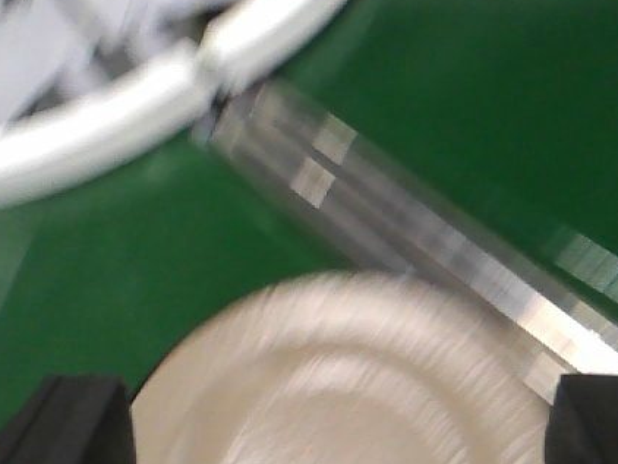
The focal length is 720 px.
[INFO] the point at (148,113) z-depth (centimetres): 57.8
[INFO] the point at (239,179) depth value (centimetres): 54.7
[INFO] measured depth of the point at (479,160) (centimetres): 48.8
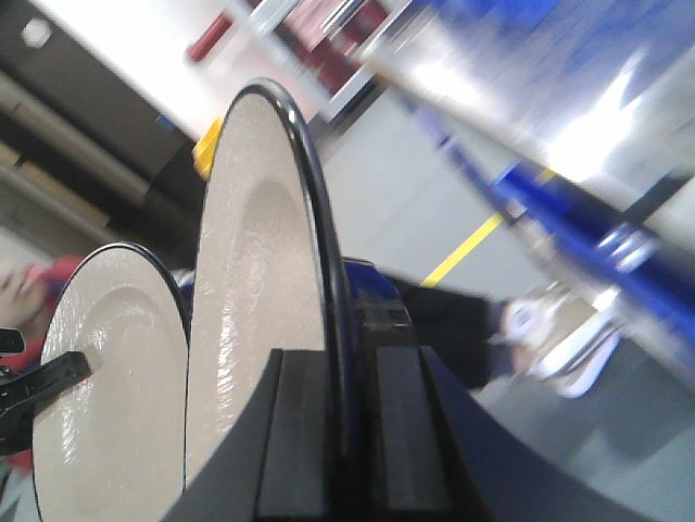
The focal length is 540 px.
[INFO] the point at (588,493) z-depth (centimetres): 6.7
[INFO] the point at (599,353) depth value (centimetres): 114.9
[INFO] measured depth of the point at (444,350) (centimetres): 114.7
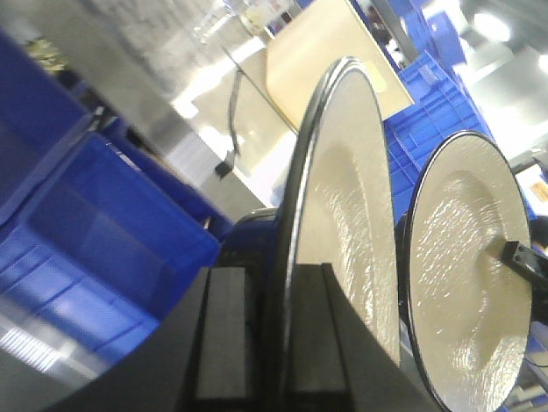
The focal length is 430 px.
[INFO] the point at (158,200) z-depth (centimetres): 98.1
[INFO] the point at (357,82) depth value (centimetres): 18.2
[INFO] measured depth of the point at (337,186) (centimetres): 20.1
